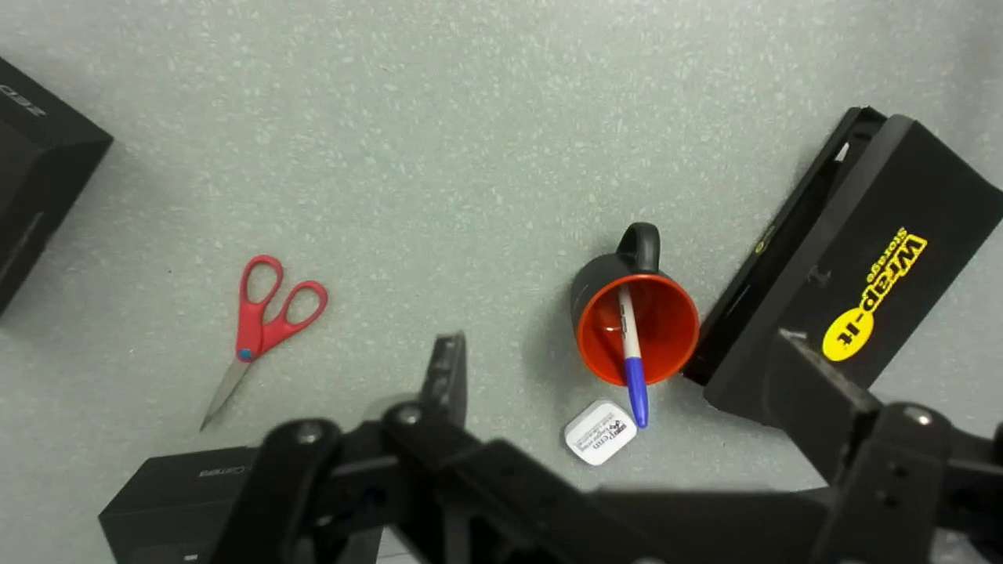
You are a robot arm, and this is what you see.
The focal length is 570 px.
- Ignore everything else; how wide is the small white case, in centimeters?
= 6.0
